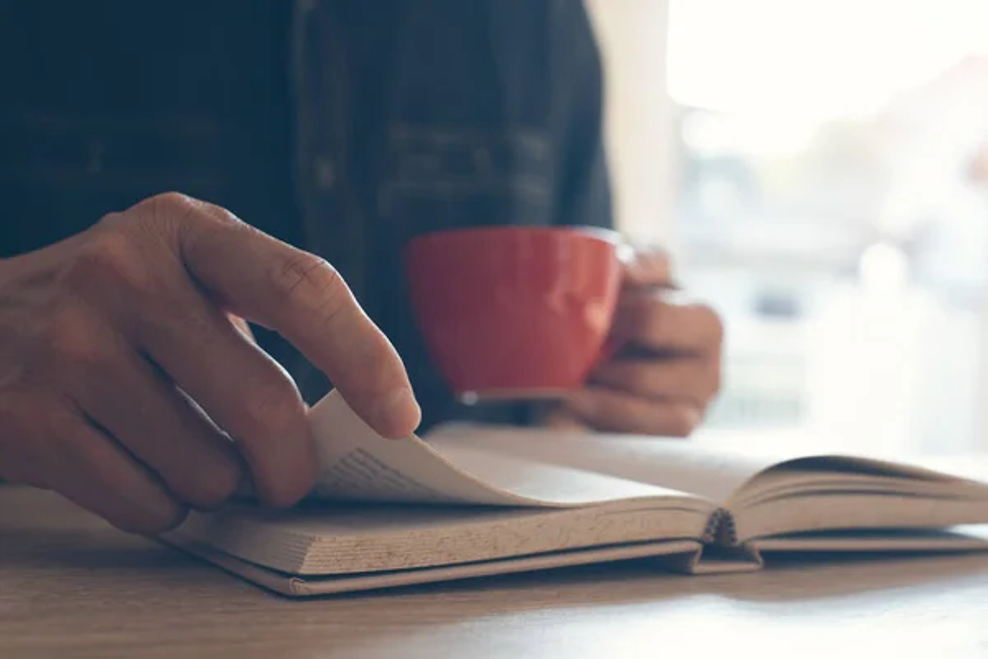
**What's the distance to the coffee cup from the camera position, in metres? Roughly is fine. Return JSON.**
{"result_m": 0.68}

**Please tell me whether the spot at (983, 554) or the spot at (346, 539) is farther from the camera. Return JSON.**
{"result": "spot at (983, 554)"}

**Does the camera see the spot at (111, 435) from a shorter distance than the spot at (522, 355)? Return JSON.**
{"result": true}

